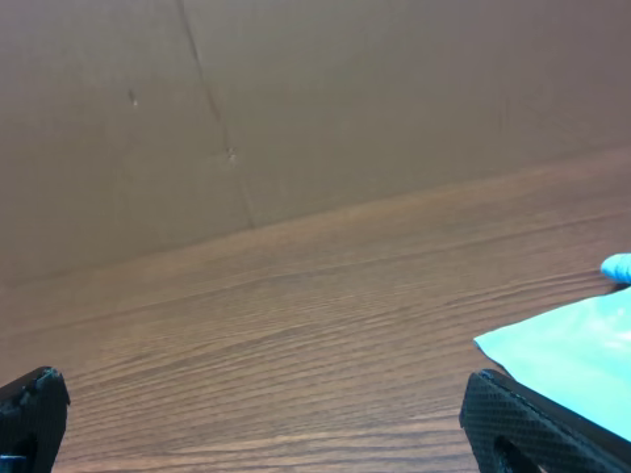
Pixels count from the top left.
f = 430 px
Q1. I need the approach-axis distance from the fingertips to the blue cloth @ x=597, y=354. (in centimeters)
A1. Close to 15.9cm.

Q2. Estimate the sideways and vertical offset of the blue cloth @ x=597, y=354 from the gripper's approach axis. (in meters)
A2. Move the gripper 0.227m to the right and 0.123m down.

